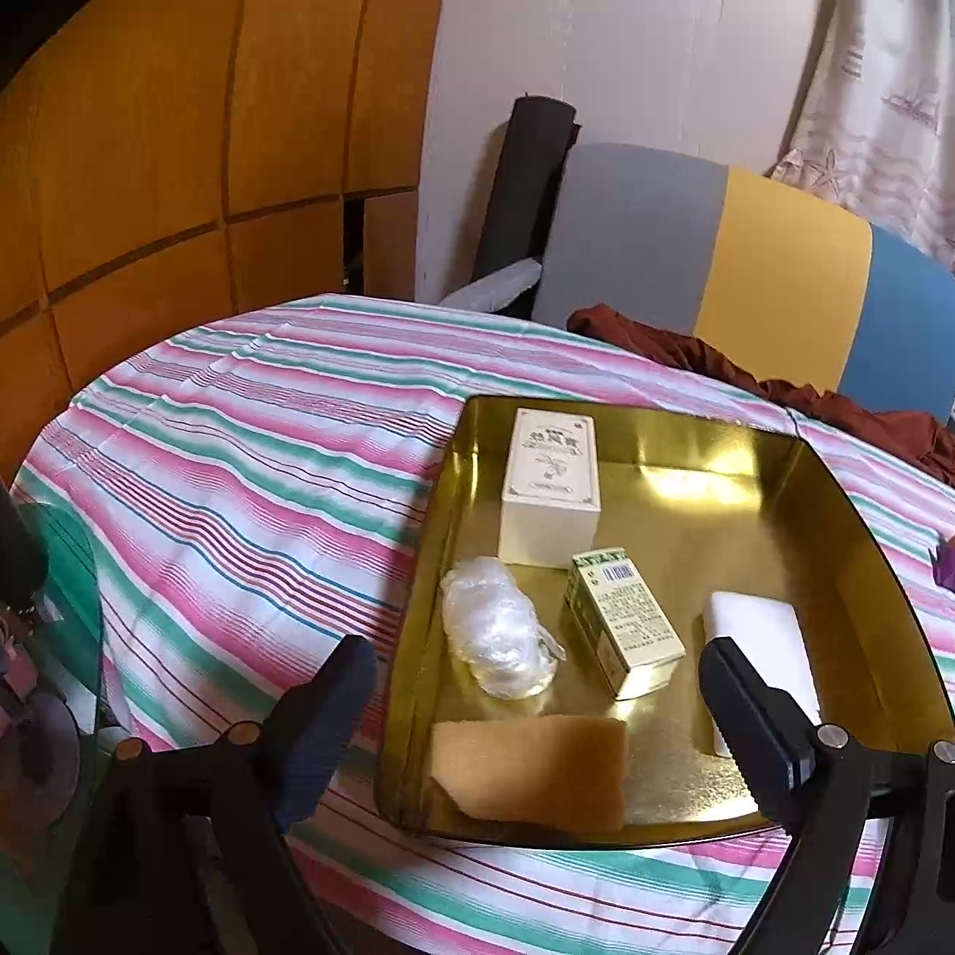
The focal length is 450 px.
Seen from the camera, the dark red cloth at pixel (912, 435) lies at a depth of 549 mm.
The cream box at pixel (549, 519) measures 51 mm across.
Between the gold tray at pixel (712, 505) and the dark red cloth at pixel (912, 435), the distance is 557 mm.
